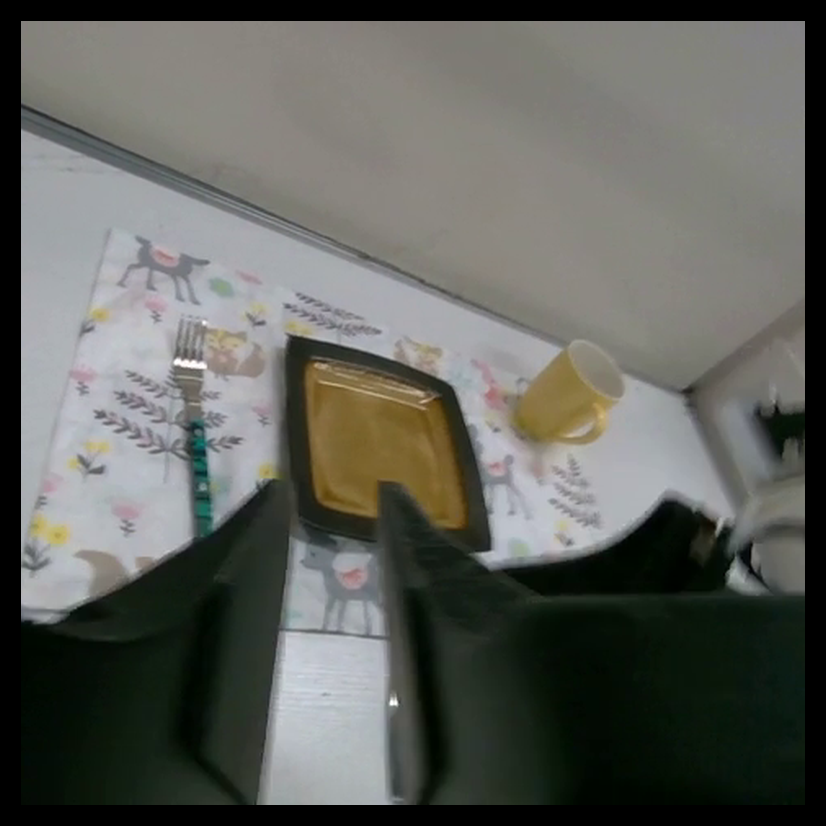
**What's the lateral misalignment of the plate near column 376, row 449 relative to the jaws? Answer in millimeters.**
right 25 mm

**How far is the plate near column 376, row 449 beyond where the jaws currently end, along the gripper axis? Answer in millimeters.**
264 mm

